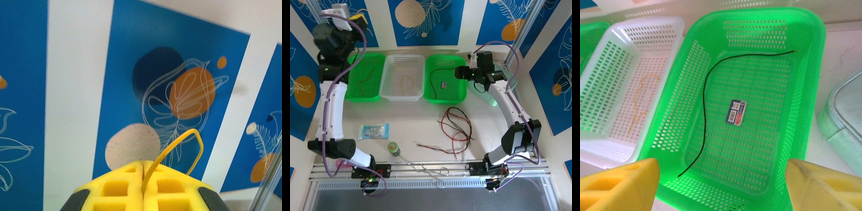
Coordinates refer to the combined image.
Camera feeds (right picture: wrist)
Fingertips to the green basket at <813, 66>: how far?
23.6 cm
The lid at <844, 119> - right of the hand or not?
yes
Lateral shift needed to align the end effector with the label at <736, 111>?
right 3.1 cm
